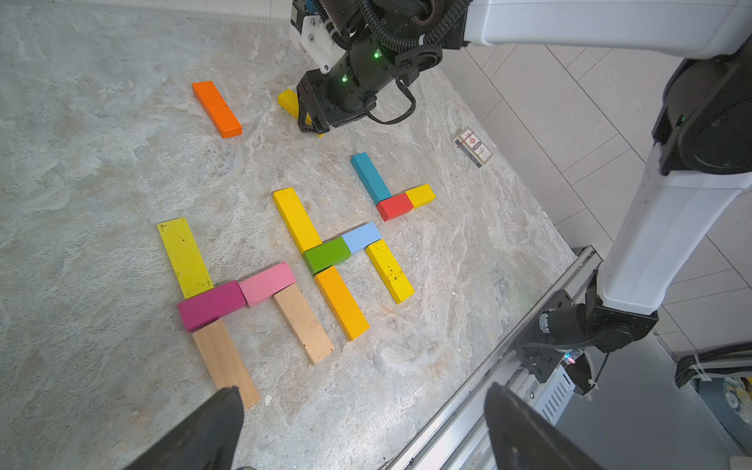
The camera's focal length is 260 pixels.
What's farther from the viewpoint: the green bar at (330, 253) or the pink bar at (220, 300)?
the green bar

